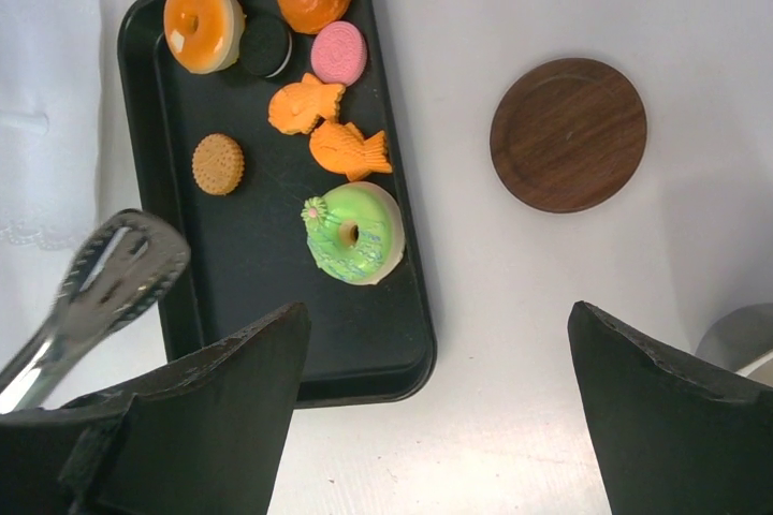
Of the black tray at column 251, row 273 and the green doughnut, the object with the smaller distance to the gripper's fingertips is the green doughnut.
The sideways direction that takes the gripper toward the wooden coaster at column 568, row 128 is right.
Looking at the image, the wooden coaster at column 568, row 128 is positioned relative to the green doughnut in this vertical direction: up.
